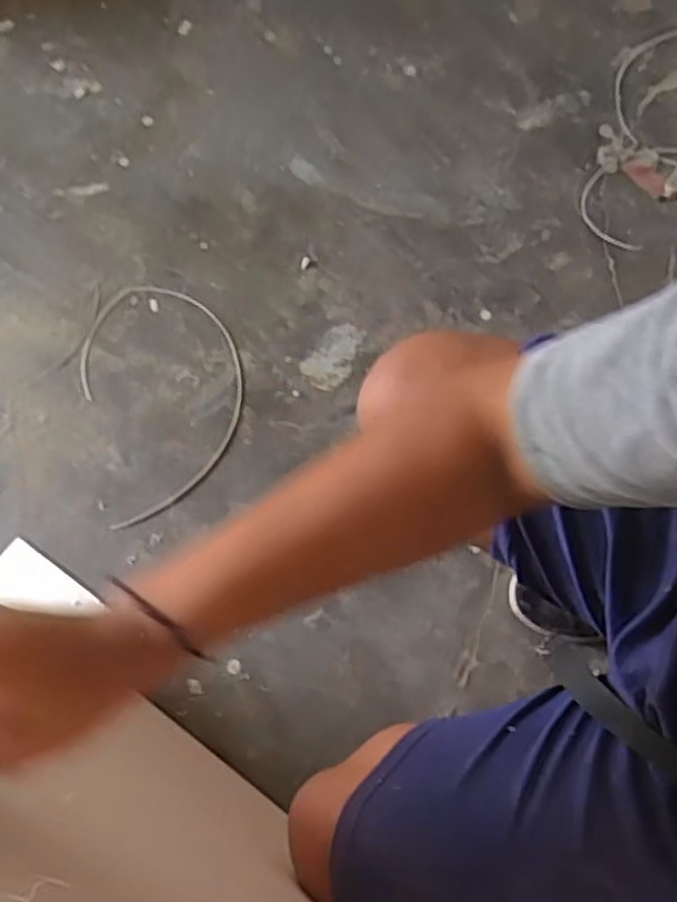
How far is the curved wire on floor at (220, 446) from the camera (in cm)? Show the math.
Edge pixels: (139, 284), (139, 527)
True size: about 31.6 cm
Apparent size = 527 - 284 = 243 px
Focal length: about 730 px
Depth = focal length * true size / apparent size = 730 * 31.6 / 243 = 94.9 cm
